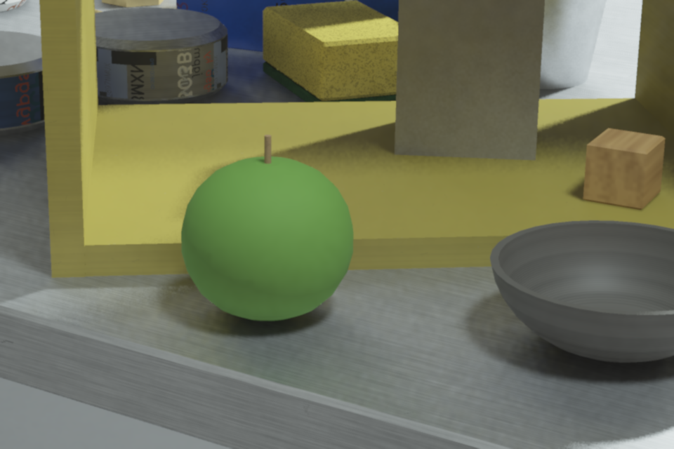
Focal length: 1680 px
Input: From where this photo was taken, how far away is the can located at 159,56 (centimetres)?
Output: Approximately 86.4 centimeters.
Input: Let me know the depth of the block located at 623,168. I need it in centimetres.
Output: The block located at 623,168 sits about 69.2 centimeters away.
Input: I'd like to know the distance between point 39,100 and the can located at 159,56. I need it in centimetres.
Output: About 7.1 centimeters apart.
